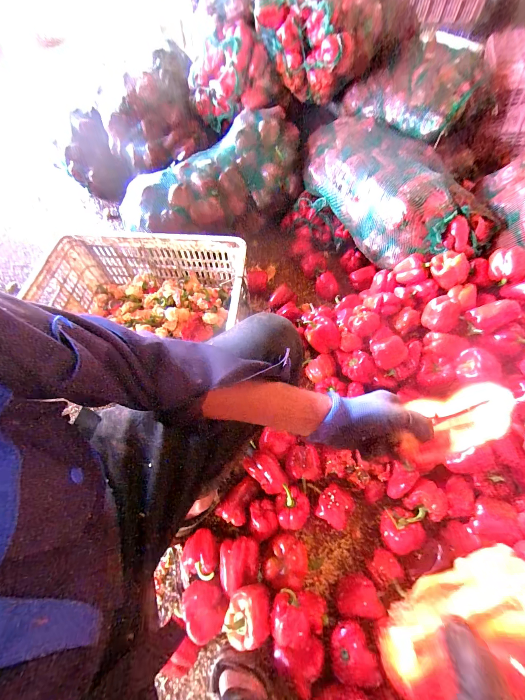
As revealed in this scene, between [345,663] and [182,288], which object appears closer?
[345,663]

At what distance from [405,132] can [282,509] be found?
1.30m

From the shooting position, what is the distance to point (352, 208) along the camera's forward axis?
960mm

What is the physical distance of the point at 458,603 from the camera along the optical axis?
0.21 metres

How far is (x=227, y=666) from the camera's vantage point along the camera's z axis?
1.668 feet

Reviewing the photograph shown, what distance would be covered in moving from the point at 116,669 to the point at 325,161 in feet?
4.17

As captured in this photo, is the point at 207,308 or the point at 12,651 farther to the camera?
the point at 207,308

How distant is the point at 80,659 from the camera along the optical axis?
26.3 cm

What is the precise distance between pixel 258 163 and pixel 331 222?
33.8 cm

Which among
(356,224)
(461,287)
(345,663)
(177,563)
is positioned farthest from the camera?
(356,224)

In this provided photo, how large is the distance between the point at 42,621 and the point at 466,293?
0.96m

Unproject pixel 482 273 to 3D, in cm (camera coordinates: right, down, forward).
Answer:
(60.4, -21.1, 79.2)

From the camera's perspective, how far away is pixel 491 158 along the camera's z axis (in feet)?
4.54

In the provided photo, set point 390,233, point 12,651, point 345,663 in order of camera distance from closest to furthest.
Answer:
point 12,651
point 345,663
point 390,233

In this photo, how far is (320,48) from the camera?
0.94m

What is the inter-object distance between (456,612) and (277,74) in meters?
1.51

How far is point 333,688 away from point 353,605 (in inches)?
4.93

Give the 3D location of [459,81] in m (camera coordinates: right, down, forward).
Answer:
(0.667, -0.910, 0.980)

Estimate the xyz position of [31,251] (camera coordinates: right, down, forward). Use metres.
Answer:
(-1.010, -0.430, 1.266)

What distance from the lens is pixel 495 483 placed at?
65.7 centimetres

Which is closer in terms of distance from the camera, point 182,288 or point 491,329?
point 491,329

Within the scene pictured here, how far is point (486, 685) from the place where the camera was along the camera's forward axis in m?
0.16

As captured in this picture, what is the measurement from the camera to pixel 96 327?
0.967 feet
